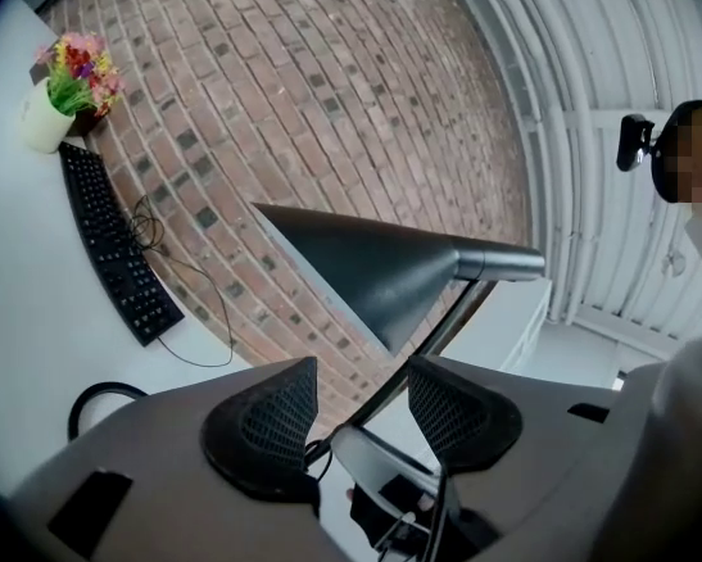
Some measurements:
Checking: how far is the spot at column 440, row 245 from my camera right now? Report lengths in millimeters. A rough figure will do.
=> 116 mm.
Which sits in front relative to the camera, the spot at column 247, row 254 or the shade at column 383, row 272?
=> The shade at column 383, row 272.
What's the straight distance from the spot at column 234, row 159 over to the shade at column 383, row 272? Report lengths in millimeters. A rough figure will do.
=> 458 mm.
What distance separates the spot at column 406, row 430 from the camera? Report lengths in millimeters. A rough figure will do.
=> 649 mm.
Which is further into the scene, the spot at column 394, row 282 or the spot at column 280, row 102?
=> The spot at column 280, row 102.
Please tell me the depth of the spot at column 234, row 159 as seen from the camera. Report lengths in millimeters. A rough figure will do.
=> 349 mm.
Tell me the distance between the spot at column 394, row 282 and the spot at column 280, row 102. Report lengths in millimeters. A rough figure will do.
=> 518 mm.
